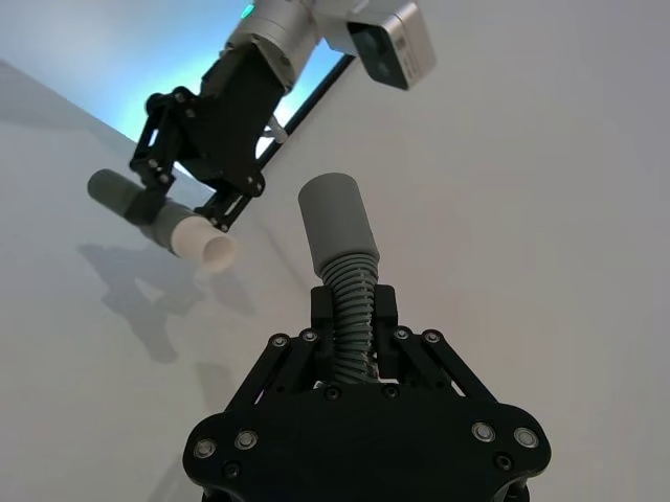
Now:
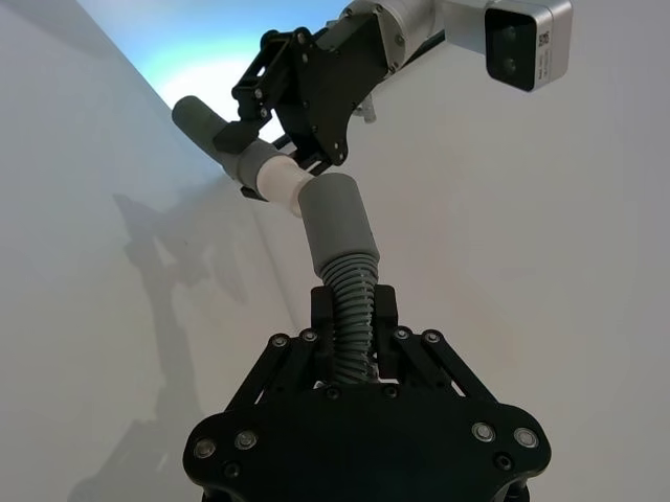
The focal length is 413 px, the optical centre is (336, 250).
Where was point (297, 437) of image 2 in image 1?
on the gripper
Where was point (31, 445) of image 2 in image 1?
out of view
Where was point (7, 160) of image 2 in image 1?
out of view
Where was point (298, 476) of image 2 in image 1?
on the gripper
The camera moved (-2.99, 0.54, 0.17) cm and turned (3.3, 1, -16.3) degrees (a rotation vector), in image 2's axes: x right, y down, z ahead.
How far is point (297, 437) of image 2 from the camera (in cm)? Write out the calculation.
Same point in image 1: it moves with the camera, so can't triangulate
Depth by eye ≈ 10.7 cm
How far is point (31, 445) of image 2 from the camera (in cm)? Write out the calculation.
Same point in image 1: out of view, so can't triangulate
Depth by eye ≈ 17.4 cm
